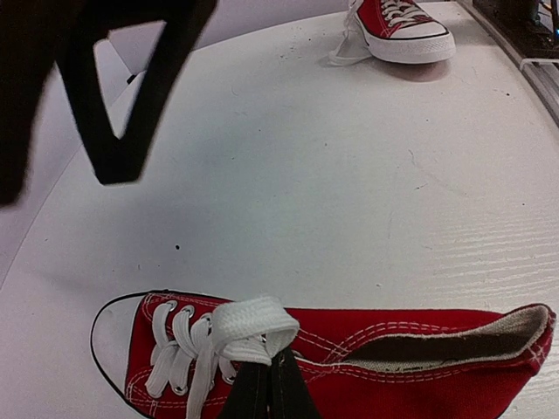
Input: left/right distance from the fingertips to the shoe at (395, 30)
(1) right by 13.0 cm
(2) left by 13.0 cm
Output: 1
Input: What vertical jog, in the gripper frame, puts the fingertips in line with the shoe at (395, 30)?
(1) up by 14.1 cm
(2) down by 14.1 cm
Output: 1
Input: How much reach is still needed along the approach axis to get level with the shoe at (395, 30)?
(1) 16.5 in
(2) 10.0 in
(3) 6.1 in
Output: 2
